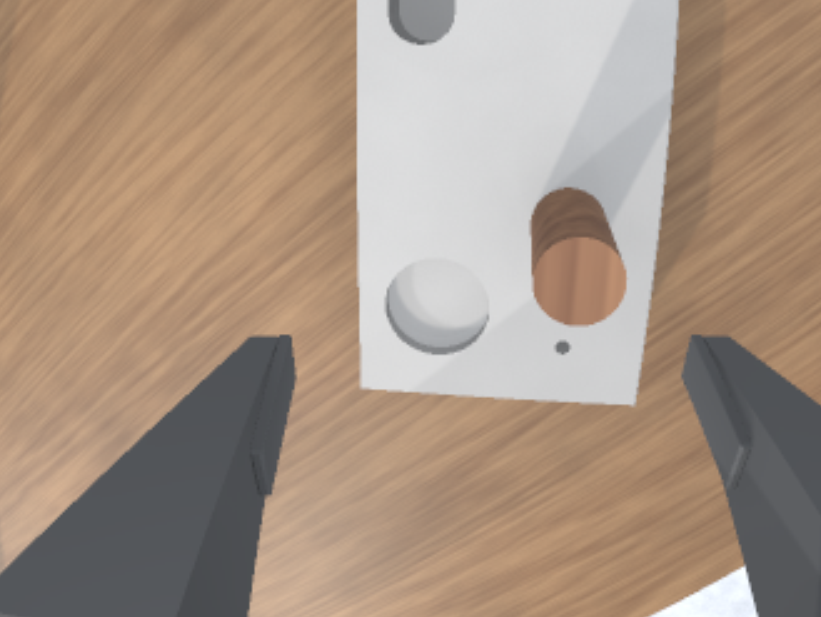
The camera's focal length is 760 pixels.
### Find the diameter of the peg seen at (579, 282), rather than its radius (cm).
~2.1 centimetres

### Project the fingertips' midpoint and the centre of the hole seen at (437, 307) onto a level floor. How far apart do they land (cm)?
~3.7 centimetres

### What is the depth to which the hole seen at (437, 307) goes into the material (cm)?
~0.5 centimetres

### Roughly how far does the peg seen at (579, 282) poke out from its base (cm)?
~4.4 centimetres

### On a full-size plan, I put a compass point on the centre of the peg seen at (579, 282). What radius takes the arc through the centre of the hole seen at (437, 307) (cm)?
~4.4 centimetres

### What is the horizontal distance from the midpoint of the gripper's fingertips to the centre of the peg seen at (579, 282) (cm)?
~1.8 centimetres

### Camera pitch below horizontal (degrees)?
~66°

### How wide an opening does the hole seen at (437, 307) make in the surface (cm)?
~3.0 centimetres

